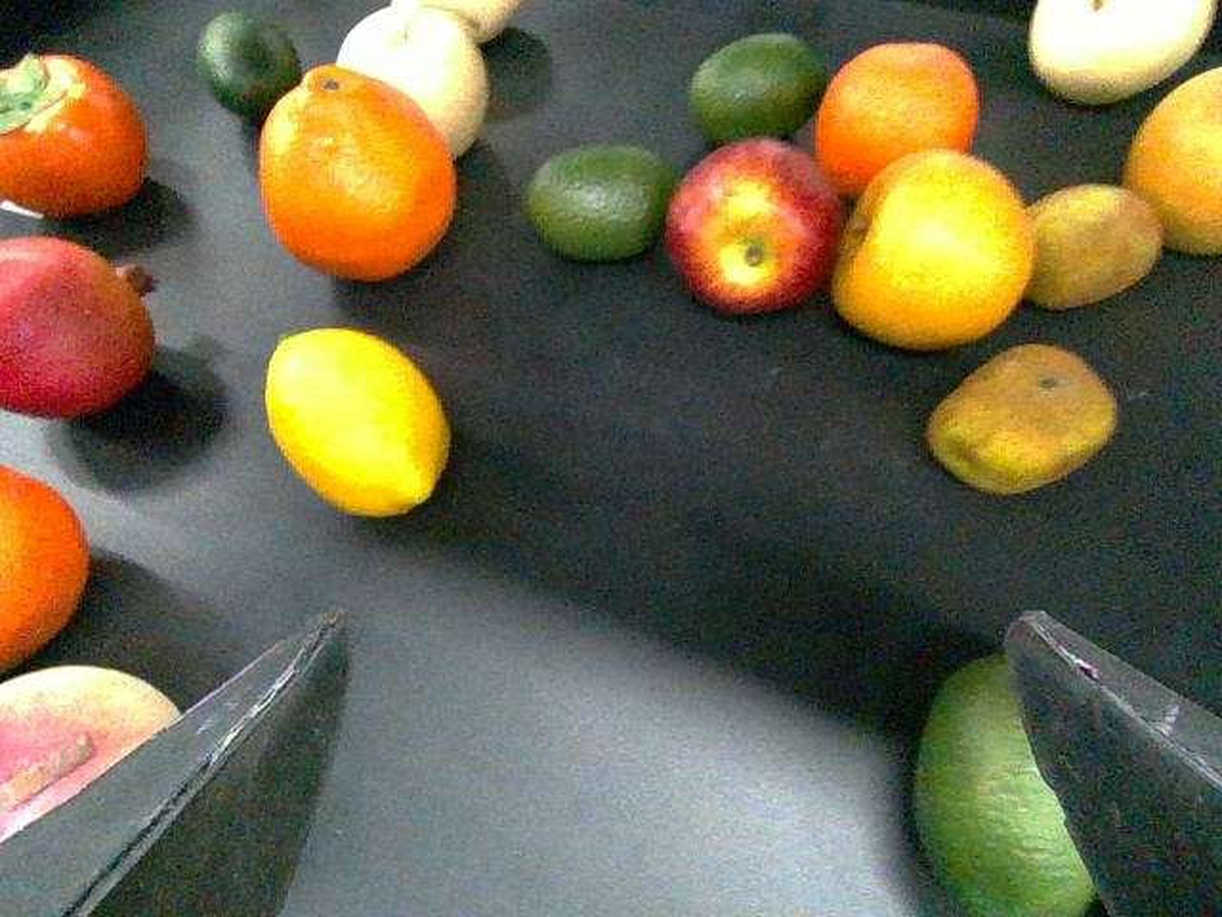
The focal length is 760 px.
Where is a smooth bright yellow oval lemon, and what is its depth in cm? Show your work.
Position in the image: (358, 419)
Edges: (279, 342), (430, 494)
Span in pixels = √((430 - 279)² + (494 - 342)²) = 214 px
Real span ≈ 8.6 cm
Depth = focal length · real span / span in pixels = 760 · 8.6 / 214 = 30.5 cm
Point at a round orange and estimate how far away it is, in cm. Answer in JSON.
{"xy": [358, 169], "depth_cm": 34.0}
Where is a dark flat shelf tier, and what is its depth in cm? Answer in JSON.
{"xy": [631, 801], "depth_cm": 26.0}
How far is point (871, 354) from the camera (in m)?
0.37
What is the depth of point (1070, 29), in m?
0.44
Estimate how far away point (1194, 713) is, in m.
0.08
